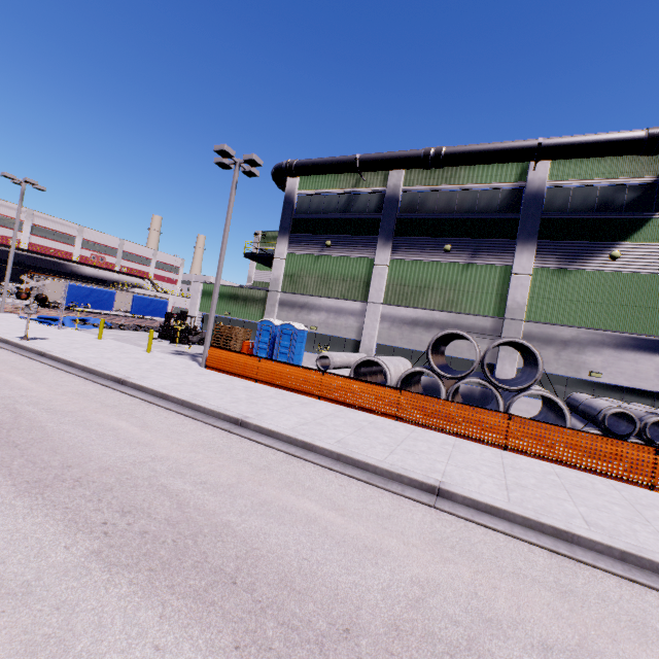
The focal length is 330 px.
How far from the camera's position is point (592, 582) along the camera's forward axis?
185 inches

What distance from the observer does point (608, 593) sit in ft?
14.8

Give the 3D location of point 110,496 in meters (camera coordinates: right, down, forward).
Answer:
(-3.19, 2.44, 4.80)

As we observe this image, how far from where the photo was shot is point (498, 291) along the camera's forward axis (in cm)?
1855

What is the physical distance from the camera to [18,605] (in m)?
2.97

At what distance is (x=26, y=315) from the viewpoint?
26078mm

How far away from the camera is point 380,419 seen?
11.1 m

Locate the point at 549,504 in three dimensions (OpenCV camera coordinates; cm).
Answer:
(434, 345, 651)

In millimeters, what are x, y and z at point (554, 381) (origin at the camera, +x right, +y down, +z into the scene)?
(11757, 2717, 17219)

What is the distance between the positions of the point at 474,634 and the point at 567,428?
25.3ft

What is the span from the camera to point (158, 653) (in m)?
2.77

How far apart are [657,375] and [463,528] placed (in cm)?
1646

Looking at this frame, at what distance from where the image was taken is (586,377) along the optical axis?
54.3ft

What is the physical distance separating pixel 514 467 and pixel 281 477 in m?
6.01

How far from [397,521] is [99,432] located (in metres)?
6.23

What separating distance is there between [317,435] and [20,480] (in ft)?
18.2

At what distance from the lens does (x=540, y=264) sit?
58.4 feet

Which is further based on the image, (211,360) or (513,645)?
(211,360)

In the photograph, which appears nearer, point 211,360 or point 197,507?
point 197,507

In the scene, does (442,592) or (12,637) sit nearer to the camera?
(12,637)

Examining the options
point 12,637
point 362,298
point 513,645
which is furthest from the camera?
point 362,298

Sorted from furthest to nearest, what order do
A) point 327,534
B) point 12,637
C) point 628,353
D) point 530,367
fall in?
point 628,353, point 530,367, point 327,534, point 12,637

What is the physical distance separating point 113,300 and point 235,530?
32.5m
